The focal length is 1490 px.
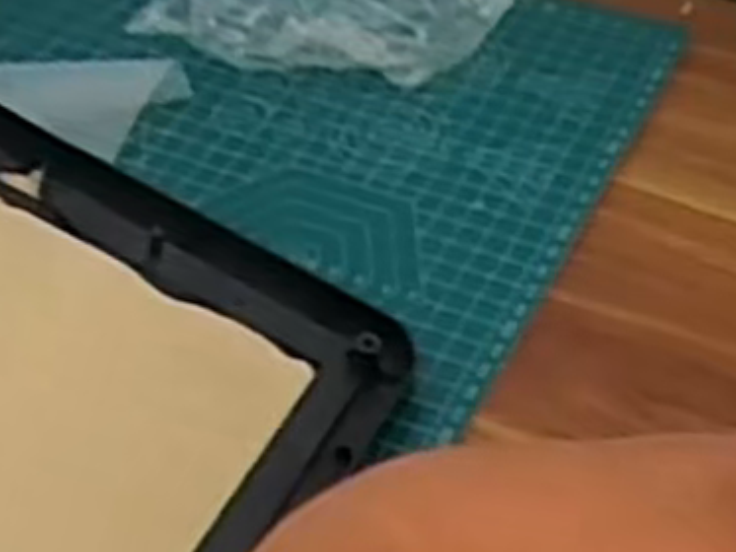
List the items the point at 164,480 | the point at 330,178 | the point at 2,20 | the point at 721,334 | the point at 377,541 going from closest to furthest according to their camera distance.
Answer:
the point at 377,541
the point at 164,480
the point at 721,334
the point at 330,178
the point at 2,20

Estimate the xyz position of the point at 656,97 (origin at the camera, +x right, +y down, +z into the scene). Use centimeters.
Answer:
(11.2, -6.9, 57.7)

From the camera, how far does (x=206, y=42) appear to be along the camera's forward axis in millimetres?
576

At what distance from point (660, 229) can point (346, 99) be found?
5.27 inches

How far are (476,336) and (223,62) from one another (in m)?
0.169

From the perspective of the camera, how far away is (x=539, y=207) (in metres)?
0.534

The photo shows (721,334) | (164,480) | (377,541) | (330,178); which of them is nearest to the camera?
(377,541)

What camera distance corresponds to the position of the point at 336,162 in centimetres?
55.7

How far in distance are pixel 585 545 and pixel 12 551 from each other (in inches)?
7.97

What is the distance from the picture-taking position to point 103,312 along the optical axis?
1.502 feet

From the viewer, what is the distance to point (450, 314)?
0.497m

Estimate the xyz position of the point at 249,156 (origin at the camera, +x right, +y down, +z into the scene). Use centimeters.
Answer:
(-4.3, -4.4, 55.9)

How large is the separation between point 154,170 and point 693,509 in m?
0.314

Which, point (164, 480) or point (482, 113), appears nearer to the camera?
point (164, 480)

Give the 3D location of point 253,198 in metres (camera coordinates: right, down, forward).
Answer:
(-0.041, -0.028, 0.543)

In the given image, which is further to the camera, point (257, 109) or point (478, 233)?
point (257, 109)

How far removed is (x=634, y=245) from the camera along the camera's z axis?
522 millimetres

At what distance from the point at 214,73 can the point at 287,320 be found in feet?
0.497

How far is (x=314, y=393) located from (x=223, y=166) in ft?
0.421

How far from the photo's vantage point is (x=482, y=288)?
1.659ft

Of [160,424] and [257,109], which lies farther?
[257,109]

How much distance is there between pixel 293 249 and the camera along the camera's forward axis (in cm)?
52.2

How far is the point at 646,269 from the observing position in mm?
515
